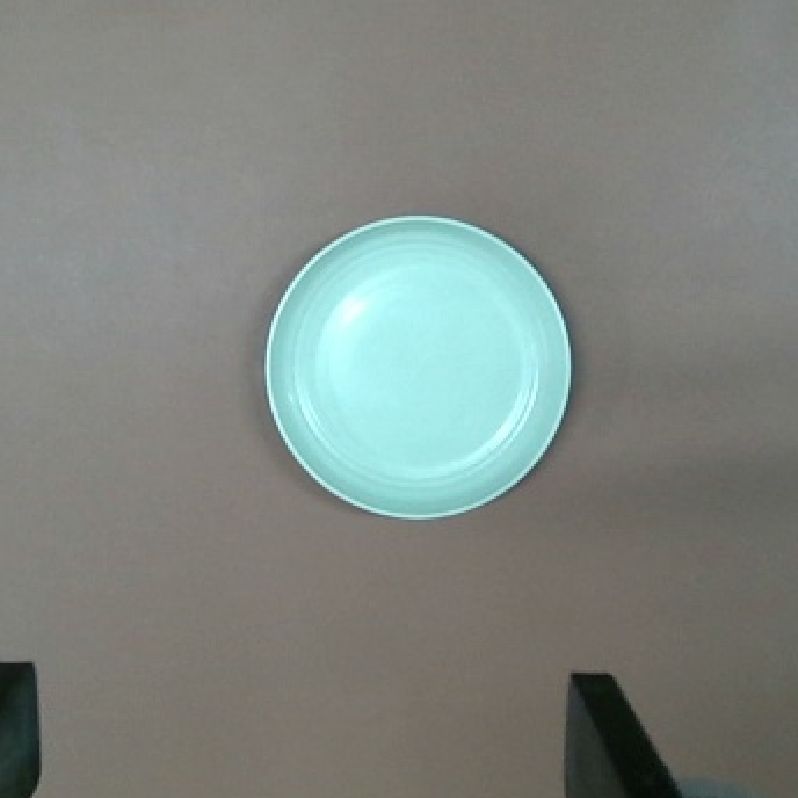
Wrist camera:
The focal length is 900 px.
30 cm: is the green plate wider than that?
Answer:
no
